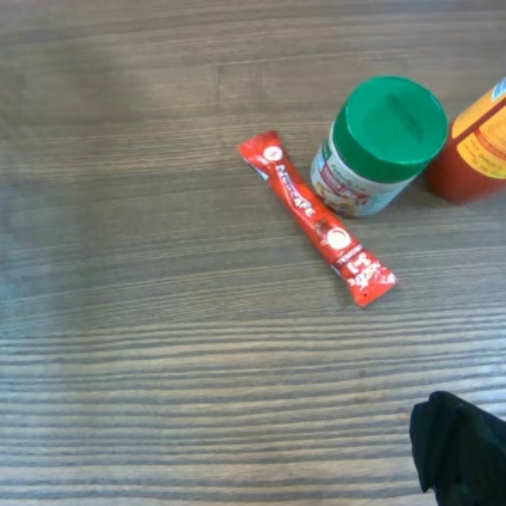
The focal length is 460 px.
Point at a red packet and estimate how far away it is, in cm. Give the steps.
Pixel: (368, 279)
Edge pixels: (251, 139), (380, 294)
Span in the image = √((380 - 251)² + (294 - 139)²) = 202 px
Real span ≈ 15.3 cm
Depth = focal length · real span / span in the image = 460 · 15.3 / 202 = 34.8 cm
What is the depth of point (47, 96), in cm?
37.9
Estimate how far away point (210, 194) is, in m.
0.354
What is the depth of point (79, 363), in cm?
31.2
